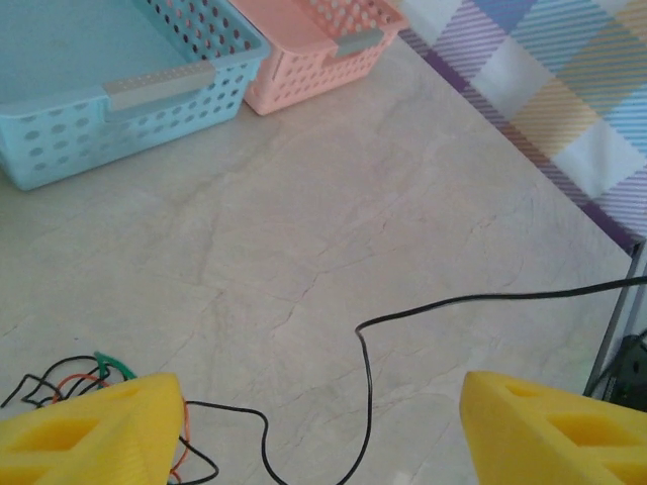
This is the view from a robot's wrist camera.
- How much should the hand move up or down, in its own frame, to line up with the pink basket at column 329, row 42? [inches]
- 3.1in up.
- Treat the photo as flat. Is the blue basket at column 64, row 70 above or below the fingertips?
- Above.
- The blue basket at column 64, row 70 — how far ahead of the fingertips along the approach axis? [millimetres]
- 294mm.
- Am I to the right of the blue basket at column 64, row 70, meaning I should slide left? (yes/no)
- Yes.
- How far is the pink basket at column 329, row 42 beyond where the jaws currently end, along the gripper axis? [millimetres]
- 333mm.
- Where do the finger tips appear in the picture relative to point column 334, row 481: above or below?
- Above.
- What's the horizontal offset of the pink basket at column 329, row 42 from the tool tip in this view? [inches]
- 0.4in right.
